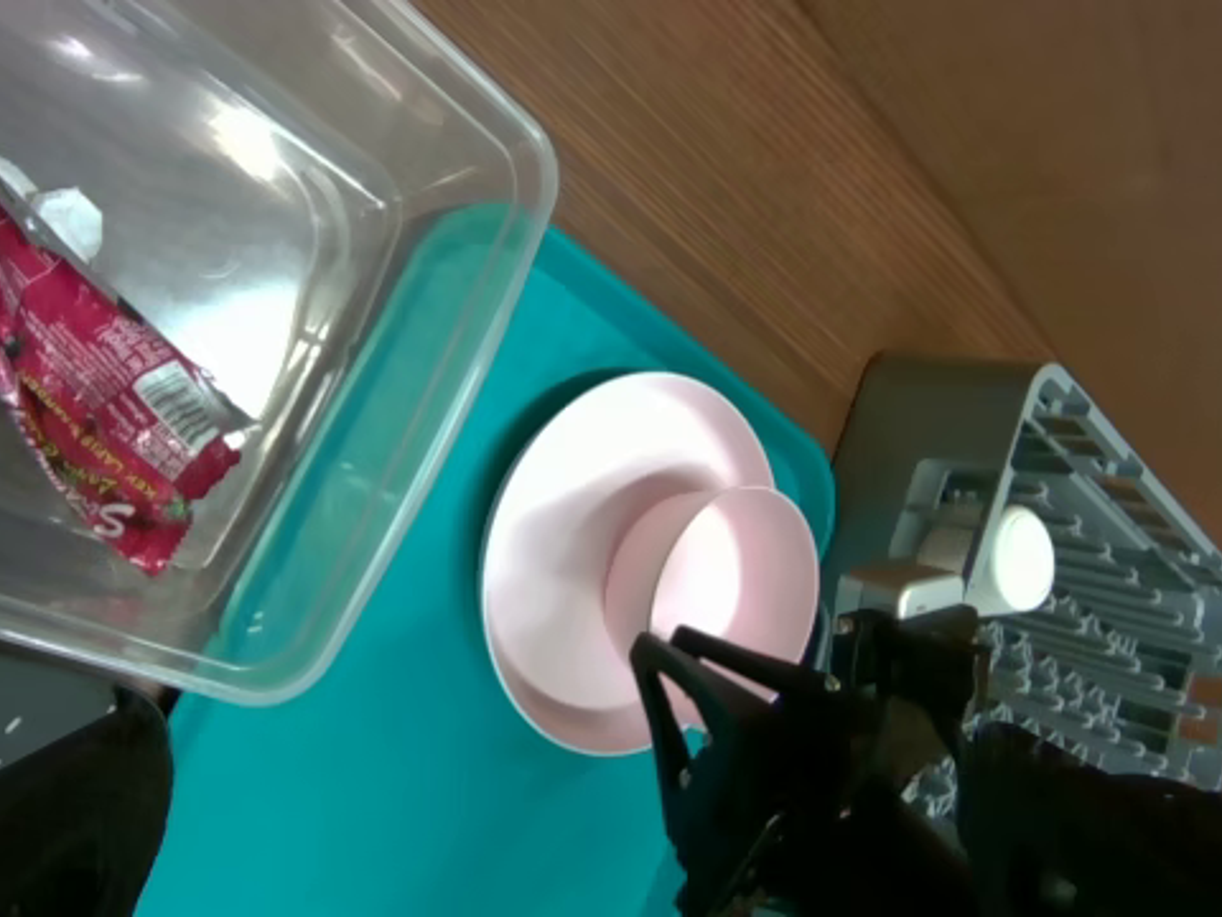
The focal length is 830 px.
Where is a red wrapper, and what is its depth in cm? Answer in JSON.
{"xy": [110, 398], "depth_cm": 25.9}
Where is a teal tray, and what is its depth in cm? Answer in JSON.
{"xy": [380, 801], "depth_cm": 35.4}
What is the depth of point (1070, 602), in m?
0.663
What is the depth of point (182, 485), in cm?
27.9
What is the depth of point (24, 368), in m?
0.231
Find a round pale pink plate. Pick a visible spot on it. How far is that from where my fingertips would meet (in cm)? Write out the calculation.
Where the fingertips would meet: pixel (561, 754), depth ≈ 9.5 cm
Round pale pink plate: pixel (653, 441), depth ≈ 41.5 cm
Forward = object depth - fingertip depth = 41.5 - 9.5 = 32.0 cm
Right of the fingertips ≈ 4.3 cm
Down from the fingertips ≈ -4.4 cm
Total distance = √(forward² + right² + down²) = √(32.0² + 4.3² + (-4.4)²) = 32.6 cm
